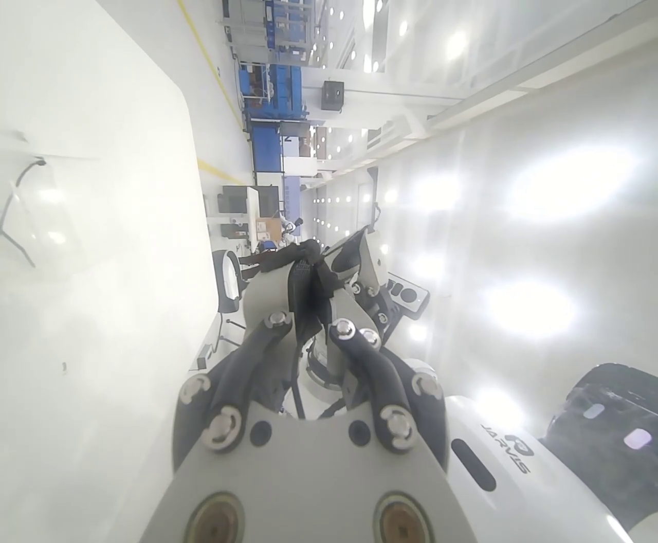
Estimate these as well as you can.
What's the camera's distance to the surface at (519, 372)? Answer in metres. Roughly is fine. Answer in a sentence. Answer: Looking through the camera, the surface at (519, 372) is about 3.3 m away.
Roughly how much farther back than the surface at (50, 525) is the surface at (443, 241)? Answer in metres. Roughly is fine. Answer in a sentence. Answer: From the camera, the surface at (443, 241) is more distant than the surface at (50, 525) by 4.3 m.
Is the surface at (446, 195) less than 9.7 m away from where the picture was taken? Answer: Yes
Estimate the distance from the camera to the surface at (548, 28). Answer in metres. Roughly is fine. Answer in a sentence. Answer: The camera sees the surface at (548, 28) at a depth of 2.9 m.
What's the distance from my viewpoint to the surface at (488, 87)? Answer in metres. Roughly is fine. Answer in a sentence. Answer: In this image, the depth of the surface at (488, 87) is roughly 3.6 m.
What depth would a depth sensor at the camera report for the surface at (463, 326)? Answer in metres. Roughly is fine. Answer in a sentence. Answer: Looking through the camera, the surface at (463, 326) is about 4.1 m away.
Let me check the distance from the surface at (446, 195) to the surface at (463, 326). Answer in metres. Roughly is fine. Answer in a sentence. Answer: The Euclidean distance from the surface at (446, 195) to the surface at (463, 326) measures 2.5 m.
